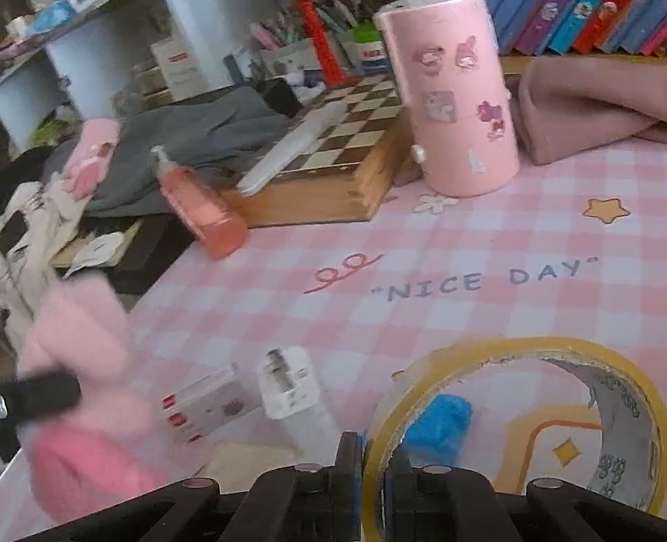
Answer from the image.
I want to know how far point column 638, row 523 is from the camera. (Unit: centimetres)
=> 6.2 cm.
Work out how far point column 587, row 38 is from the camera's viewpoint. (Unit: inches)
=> 19.2 in.
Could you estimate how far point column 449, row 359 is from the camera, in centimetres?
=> 11.1 cm.
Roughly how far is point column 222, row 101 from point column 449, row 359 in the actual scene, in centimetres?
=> 57.4 cm.
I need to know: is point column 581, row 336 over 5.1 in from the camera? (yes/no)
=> Yes.
